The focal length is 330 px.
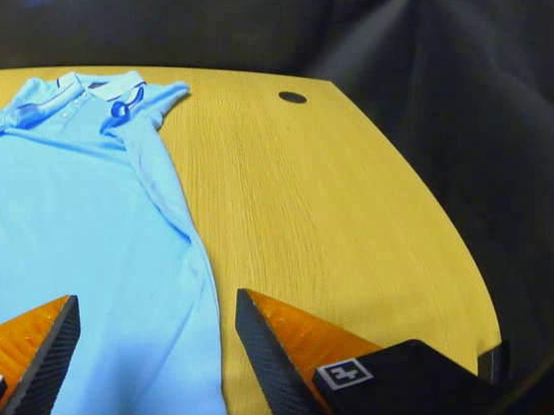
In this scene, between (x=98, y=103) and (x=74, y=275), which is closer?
(x=74, y=275)

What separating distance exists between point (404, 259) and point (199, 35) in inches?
23.43

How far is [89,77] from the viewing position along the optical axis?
0.473m

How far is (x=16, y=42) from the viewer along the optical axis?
0.421m

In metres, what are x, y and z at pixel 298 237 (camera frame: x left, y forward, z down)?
(-0.021, 0.301, 0.032)

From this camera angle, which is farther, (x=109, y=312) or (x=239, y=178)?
(x=239, y=178)

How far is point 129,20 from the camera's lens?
48.5 cm

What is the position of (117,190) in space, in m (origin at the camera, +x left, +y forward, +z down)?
(0.158, 0.287, -0.017)

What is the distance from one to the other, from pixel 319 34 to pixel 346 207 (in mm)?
527

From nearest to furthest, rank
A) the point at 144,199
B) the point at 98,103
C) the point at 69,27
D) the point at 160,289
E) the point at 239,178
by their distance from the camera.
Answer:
the point at 160,289 → the point at 144,199 → the point at 239,178 → the point at 98,103 → the point at 69,27

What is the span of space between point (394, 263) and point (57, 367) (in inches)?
11.57

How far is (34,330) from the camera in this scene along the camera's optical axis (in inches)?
3.46

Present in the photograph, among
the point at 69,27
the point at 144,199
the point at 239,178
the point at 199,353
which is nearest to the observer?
the point at 199,353

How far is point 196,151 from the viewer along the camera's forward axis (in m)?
0.369

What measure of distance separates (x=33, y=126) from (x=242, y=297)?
0.378 metres

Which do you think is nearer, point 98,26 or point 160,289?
point 160,289

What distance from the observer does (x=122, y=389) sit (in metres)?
0.157

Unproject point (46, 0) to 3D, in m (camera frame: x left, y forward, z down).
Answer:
(0.423, 0.381, -0.481)

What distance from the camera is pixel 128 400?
0.500ft

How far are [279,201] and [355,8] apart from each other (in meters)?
0.621

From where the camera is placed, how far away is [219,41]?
1.914 feet

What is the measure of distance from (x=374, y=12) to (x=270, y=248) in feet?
2.357

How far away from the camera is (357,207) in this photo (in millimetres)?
356
